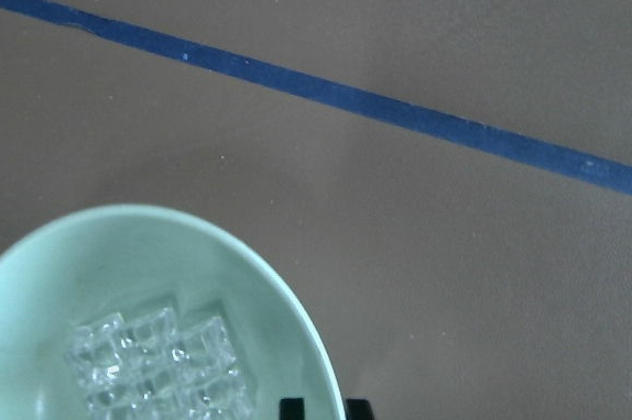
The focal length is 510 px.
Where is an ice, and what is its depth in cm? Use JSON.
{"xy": [159, 358], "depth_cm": 19.3}
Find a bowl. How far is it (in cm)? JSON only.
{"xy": [50, 265], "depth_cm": 18.1}
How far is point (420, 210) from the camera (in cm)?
19.5
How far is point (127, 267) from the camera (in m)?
0.19
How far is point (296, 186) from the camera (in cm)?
20.5
